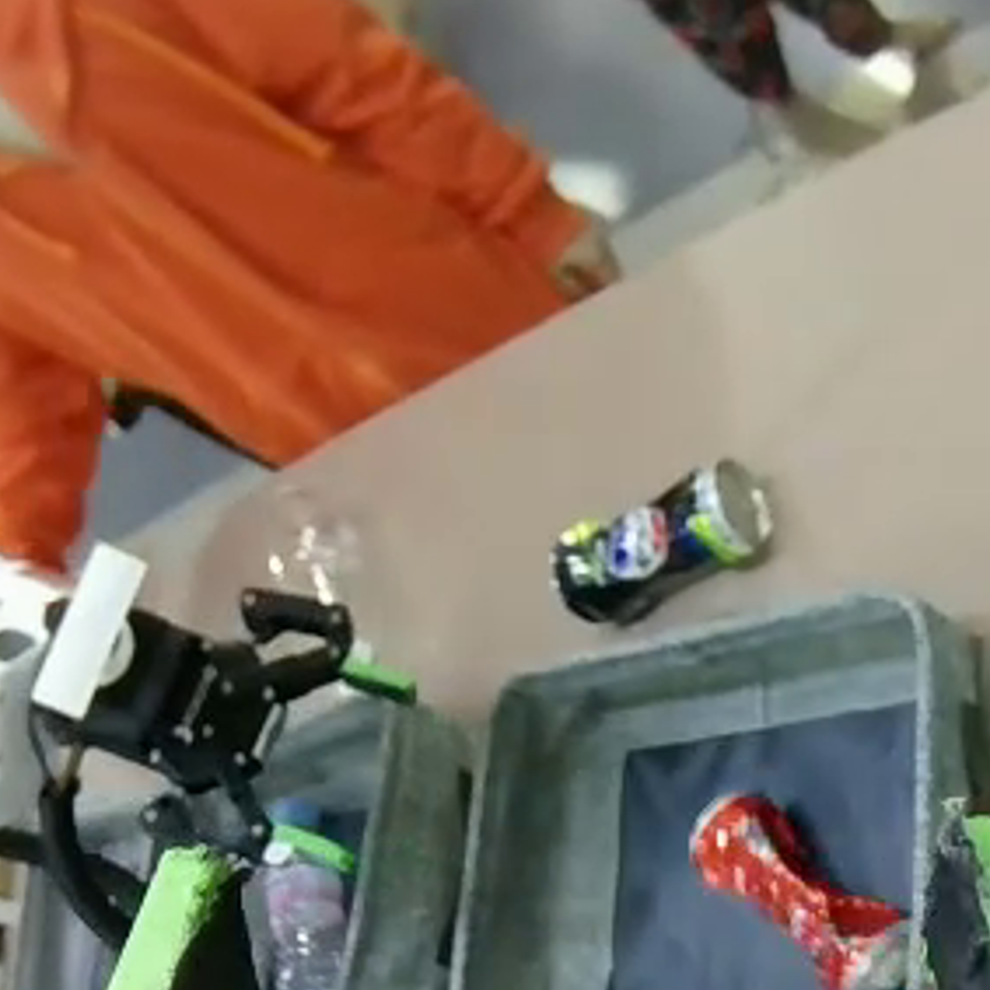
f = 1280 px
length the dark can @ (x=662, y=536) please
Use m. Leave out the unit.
0.136

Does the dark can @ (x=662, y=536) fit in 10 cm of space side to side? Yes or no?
Yes

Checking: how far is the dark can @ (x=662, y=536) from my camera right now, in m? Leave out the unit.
0.734

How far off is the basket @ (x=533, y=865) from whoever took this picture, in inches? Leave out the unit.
28.6

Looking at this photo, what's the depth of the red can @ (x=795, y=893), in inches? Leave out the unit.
23.0

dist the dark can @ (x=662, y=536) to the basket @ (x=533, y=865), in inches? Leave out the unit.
8.1

